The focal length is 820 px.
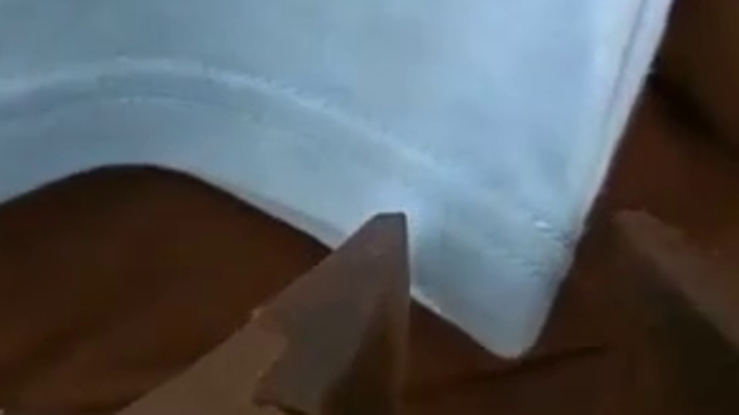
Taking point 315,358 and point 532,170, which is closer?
point 315,358

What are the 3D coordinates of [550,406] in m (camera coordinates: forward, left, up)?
(0.120, -0.026, -0.028)

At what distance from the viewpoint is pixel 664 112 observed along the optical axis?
0.120 metres

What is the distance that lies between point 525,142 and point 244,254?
0.145ft

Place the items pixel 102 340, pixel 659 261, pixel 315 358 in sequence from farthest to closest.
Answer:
pixel 102 340
pixel 659 261
pixel 315 358

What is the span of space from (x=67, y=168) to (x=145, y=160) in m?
0.011

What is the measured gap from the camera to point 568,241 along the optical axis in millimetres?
111

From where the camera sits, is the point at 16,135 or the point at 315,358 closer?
the point at 315,358

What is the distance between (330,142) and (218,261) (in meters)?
0.024

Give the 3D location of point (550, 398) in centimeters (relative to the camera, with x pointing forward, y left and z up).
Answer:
(12.0, -2.6, -2.7)

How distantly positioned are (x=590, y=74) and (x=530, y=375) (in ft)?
0.144

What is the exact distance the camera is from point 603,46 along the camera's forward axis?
105mm

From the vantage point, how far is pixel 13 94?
0.384ft

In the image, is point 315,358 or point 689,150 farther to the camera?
point 689,150

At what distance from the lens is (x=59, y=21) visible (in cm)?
11.4

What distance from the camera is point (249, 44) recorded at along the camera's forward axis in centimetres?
11.7

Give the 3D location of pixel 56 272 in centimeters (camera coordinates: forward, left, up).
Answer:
(12.8, 4.6, -0.9)

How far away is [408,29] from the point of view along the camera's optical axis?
0.370 ft

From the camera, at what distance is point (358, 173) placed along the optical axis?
0.117m

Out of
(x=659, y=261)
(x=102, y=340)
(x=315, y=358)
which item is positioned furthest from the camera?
(x=102, y=340)

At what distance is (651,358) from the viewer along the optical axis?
0.323 ft

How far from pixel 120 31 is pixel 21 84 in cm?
1.5

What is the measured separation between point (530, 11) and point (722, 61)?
0.103 ft
